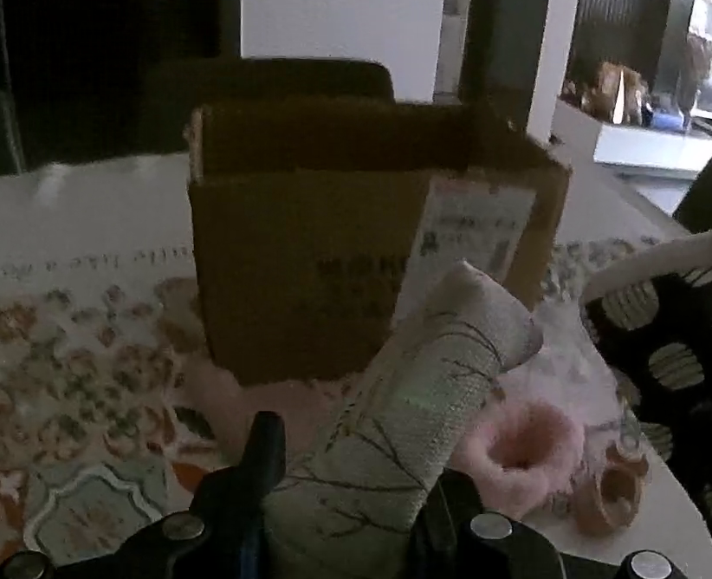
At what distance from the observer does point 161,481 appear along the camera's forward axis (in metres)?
0.29

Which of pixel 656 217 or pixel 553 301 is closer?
pixel 553 301

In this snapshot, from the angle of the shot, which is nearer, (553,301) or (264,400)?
(264,400)

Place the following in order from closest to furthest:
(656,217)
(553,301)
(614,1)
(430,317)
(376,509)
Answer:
(376,509), (430,317), (553,301), (656,217), (614,1)

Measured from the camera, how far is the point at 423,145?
434 millimetres

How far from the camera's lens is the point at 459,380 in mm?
96

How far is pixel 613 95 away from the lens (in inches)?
89.01

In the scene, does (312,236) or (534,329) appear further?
(312,236)

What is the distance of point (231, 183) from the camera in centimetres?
26.7

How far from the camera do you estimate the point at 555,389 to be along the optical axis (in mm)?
363

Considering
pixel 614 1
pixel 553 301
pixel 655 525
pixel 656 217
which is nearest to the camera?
pixel 655 525

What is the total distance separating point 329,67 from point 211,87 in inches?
6.73

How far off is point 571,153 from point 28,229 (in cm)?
78.1

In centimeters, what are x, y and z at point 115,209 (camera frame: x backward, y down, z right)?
(-54.6, -9.0, -26.6)

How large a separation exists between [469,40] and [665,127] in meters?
1.66

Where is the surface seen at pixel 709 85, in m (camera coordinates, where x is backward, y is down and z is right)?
(-2.604, -1.262, 2.212)

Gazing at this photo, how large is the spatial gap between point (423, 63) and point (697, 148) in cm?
196.1

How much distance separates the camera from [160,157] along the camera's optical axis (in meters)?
0.67

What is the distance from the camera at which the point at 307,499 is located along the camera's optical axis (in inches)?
3.40

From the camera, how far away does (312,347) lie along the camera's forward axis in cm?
34.7

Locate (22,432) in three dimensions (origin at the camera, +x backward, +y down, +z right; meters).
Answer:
(-0.298, 0.096, -0.223)

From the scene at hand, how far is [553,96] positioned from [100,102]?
2.26 m

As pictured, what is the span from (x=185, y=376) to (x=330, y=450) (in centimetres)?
26.9
